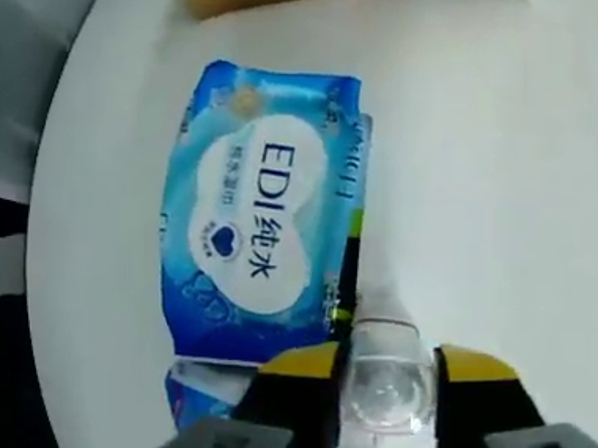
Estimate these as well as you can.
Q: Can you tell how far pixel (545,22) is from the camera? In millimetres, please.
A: Approximately 186 millimetres.
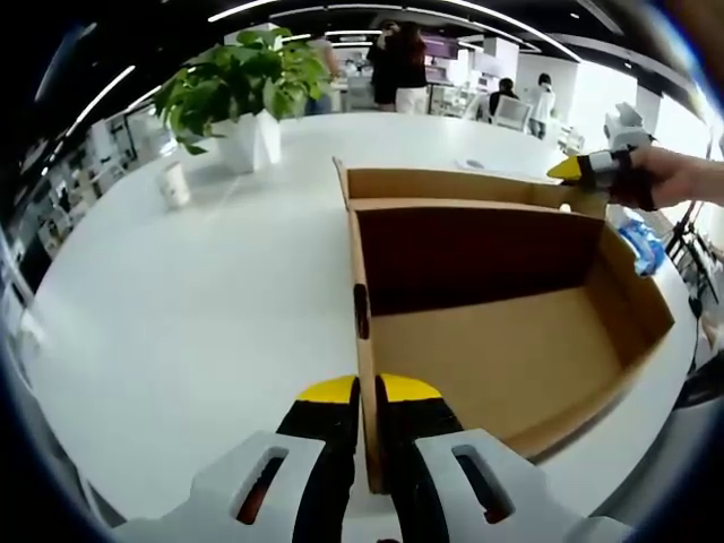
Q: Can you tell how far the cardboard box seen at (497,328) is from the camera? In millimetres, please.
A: Approximately 186 millimetres.
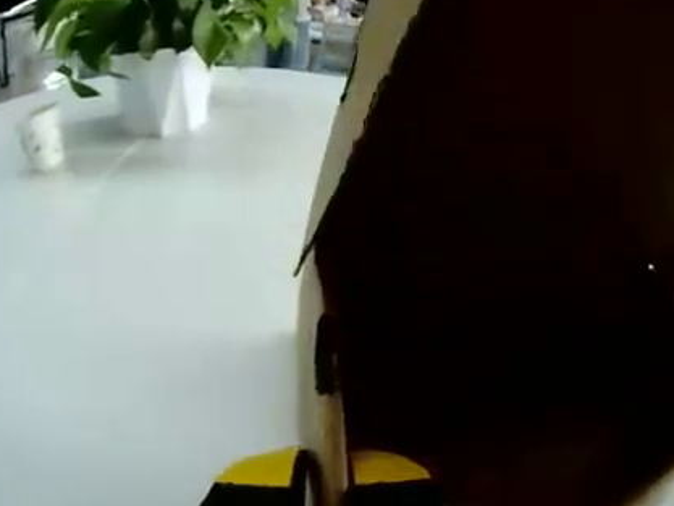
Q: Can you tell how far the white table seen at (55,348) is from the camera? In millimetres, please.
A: Approximately 162 millimetres.
